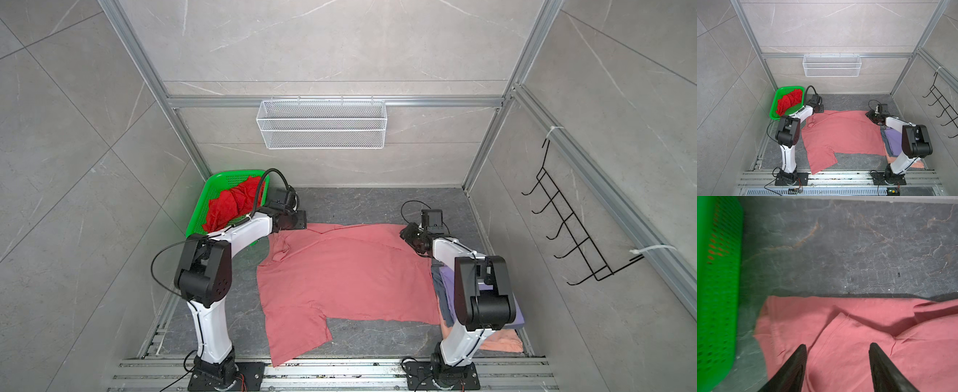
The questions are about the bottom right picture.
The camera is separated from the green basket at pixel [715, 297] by 14.4 cm.
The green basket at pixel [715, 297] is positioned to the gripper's left.
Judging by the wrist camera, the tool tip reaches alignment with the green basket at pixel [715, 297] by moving up.
